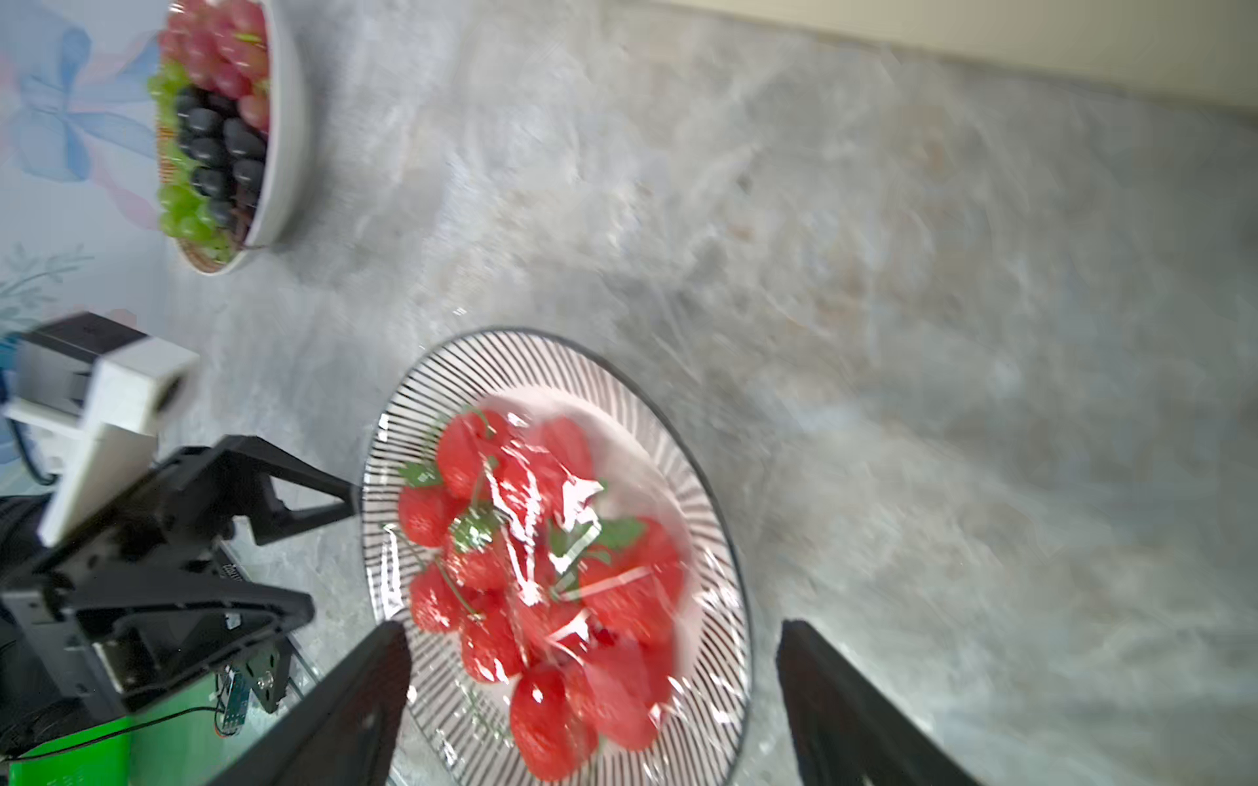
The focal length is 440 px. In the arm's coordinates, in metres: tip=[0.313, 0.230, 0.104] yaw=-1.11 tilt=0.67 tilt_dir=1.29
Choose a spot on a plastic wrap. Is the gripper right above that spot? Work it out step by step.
Plastic wrap: pixel (548, 555)
Where the gripper would land: (709, 538)
Offset right in the picture ≈ -0.058 m
Offset up in the picture ≈ -0.010 m
Picture right, in the arm's axes = (cos(yaw), sin(yaw)) = (cos(-1.11), sin(-1.11)) = (0.445, -0.896)
Picture up, in the arm's axes = (-sin(yaw), cos(yaw)) = (0.896, 0.445)
Move = offset right × picture right + offset up × picture up = -0.058 × (0.445, -0.896) + (-0.010) × (0.896, 0.445) = (-0.035, 0.048) m
Target = tip + move = (0.313, 0.230) + (-0.035, 0.048) = (0.278, 0.278) m
Distance to move = √((-0.035)² + 0.048²) = 0.059 m
Lined up (within 0.02 m)? 0.059 ≥ 0.02, so no
